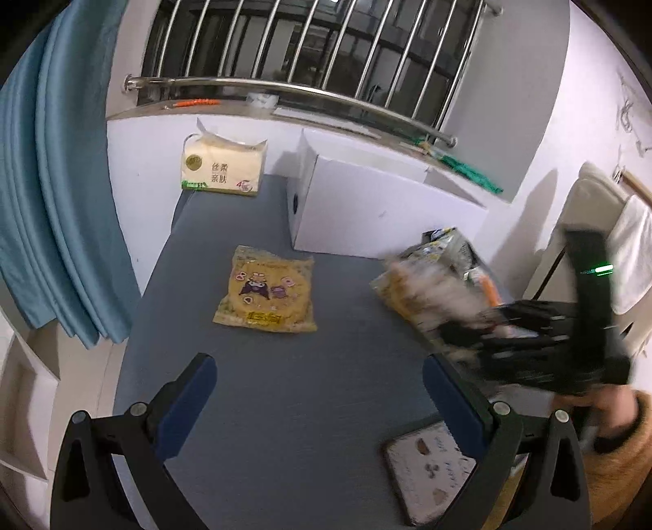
<question>What's nearer the camera in this picture, the point at (417, 331) or the point at (420, 210)?</question>
<answer>The nearer one is the point at (417, 331).</answer>
<question>how far away is the point at (506, 116) from the point at (417, 331)
Answer in inches.</question>
<answer>It's about 37.3 inches.</answer>
<question>I want to know how far the point at (506, 116) is from the camera. Answer in inches.</question>
<answer>Somewhere near 22.8 inches.</answer>
